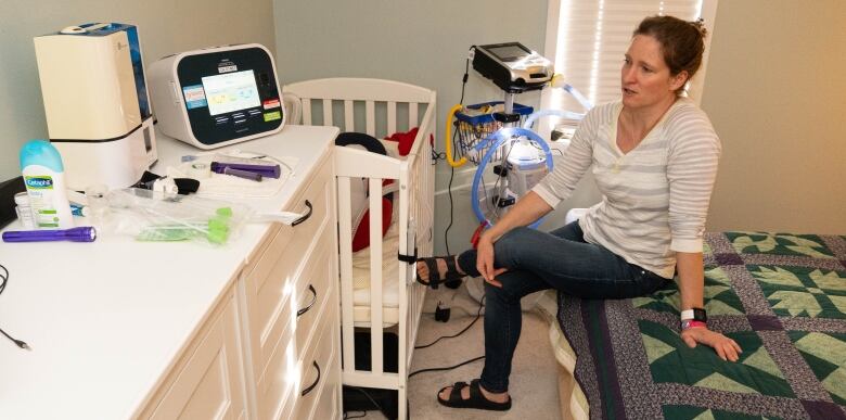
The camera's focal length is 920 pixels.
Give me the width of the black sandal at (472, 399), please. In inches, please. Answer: 3.8 inches.
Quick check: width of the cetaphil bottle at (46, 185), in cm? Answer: 8.5 centimetres.
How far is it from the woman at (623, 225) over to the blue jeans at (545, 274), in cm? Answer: 27.0 centimetres.
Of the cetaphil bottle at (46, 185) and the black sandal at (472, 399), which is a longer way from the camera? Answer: The black sandal.
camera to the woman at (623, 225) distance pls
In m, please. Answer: 2.696 metres.
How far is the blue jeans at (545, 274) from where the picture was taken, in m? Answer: 2.745 metres.
